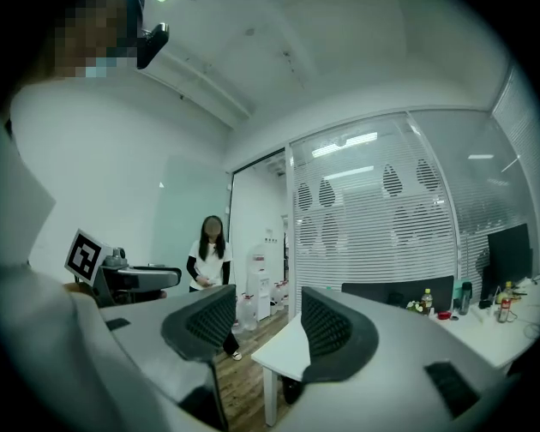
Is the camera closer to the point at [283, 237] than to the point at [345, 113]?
no
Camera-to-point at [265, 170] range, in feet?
9.9
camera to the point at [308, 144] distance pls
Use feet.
3.9
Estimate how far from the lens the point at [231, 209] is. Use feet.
5.5
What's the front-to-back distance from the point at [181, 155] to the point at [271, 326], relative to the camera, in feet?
0.7
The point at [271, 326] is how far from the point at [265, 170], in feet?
10.2
